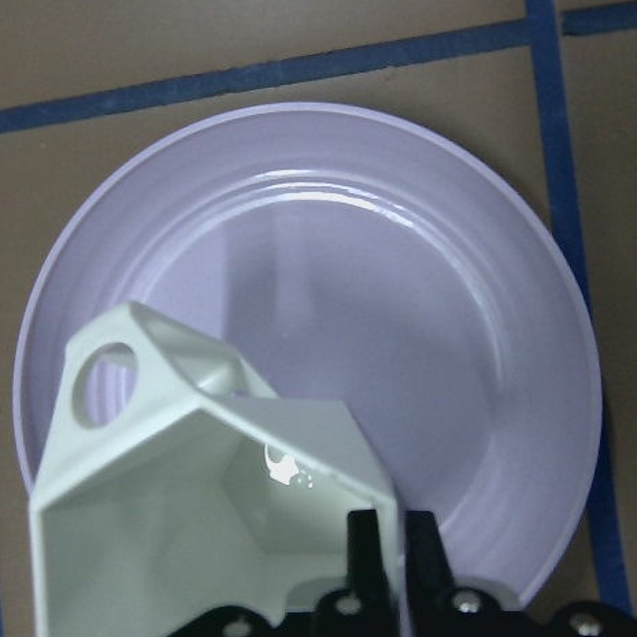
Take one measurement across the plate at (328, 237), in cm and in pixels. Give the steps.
True size ≈ 19.1 cm
Edge pixels: (44, 263), (598, 391)
Size in the image = √((598 - 44)² + (391 - 263)²) = 569 px
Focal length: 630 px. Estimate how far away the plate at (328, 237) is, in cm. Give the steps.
Depth = focal length × true size / size in the image = 630 × 19.1 / 569 = 21.1 cm
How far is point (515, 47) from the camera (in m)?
0.226
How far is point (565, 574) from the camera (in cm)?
22.1
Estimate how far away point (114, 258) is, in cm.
23.1
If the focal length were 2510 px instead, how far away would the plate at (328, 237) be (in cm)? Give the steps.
Depth = focal length × true size / size in the image = 2510 × 19.1 / 569 = 84.3 cm
